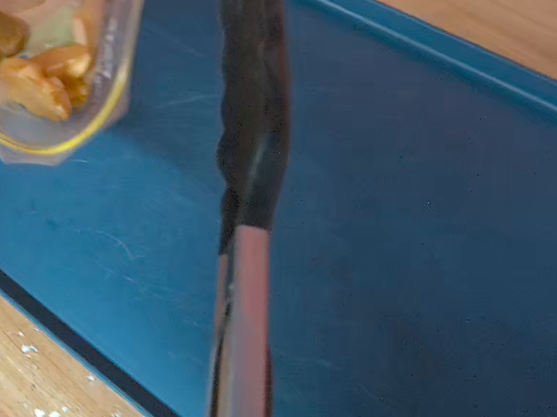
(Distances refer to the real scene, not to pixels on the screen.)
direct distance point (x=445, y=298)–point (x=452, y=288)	0.5 cm
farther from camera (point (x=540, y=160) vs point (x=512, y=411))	Point (x=540, y=160)
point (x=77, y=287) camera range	21.9 cm
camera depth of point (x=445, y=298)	22.3 cm
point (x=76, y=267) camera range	22.1 cm
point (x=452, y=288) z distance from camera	22.5 cm
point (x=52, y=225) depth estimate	22.1 cm
